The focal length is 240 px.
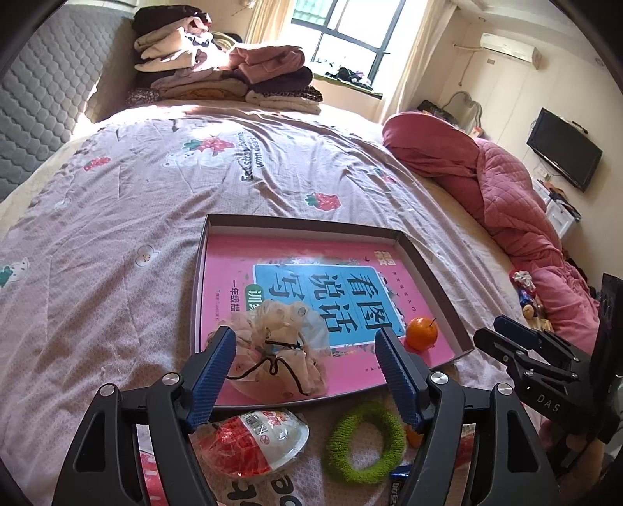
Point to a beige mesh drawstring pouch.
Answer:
(278, 348)

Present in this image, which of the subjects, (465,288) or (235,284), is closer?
(235,284)

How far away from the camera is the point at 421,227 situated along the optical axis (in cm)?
46.6

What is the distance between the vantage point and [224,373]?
9.6 centimetres

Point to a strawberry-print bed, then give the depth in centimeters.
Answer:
(116, 233), 23.9 centimeters

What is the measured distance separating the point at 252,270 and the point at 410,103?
3.266 meters

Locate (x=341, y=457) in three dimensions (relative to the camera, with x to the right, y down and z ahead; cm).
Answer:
(2.5, 14.3, 13.7)

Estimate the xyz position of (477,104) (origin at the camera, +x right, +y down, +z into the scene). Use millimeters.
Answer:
(2068, -1990, 1863)

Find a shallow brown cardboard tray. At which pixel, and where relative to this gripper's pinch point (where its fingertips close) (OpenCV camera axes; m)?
(432, 290), offset (0.179, -0.002, 0.181)

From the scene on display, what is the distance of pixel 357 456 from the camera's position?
0.153 metres

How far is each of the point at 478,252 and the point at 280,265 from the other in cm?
52.6

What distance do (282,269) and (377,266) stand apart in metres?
0.139

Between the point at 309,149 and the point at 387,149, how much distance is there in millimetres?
380

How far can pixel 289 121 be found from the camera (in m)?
0.705

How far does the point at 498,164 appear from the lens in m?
0.650

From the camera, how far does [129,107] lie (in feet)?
2.184

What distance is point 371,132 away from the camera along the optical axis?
1031 millimetres

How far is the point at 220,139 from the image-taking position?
489 mm

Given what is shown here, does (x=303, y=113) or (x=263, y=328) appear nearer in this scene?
(x=263, y=328)

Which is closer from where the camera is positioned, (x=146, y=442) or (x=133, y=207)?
(x=146, y=442)
